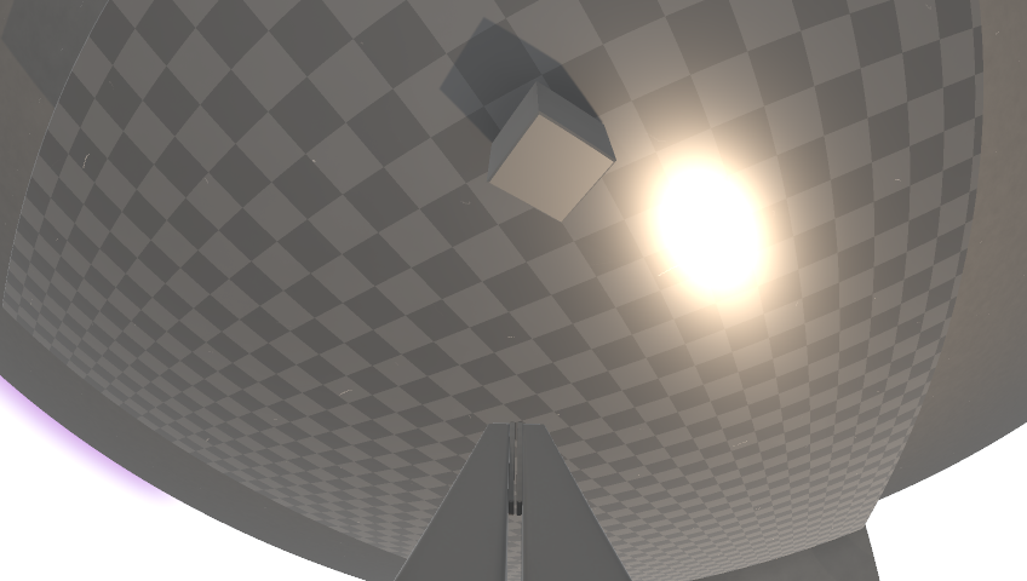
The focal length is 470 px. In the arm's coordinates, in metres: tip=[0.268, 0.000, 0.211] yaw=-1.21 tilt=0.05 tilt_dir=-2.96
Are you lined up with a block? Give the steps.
Block: at (550, 154)
Going straight down, the gripper lands at: (521, 169)
Offset right in the picture ≈ 0.014 m
Offset up in the picture ≈ 0.010 m
Picture right, in the arm's axes = (cos(yaw), sin(yaw)) = (cos(-1.21), sin(-1.21)) = (0.353, -0.936)
Picture up, in the arm's axes = (-sin(yaw), cos(yaw)) = (0.936, 0.353)
Move = offset right * picture right + offset up * picture up = 0.014 * (0.353, -0.936) + 0.010 * (0.936, 0.353) = (0.014, -0.010) m
Goal = tip + move = (0.268, 0.000) + (0.014, -0.010) = (0.282, -0.010) m
Length of the move = sqrt(0.014^2 + (-0.010)^2) = 0.017 m
Lined up (within 0.02 m)? 0.017 < 0.02, so yes
